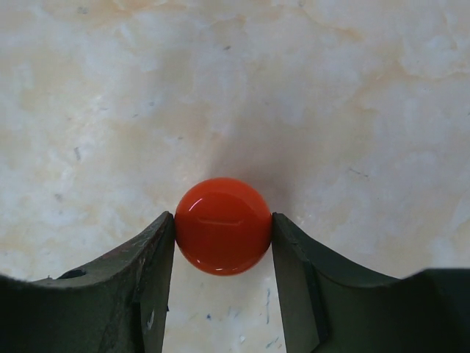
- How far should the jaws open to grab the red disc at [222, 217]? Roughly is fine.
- Around 2 in across.
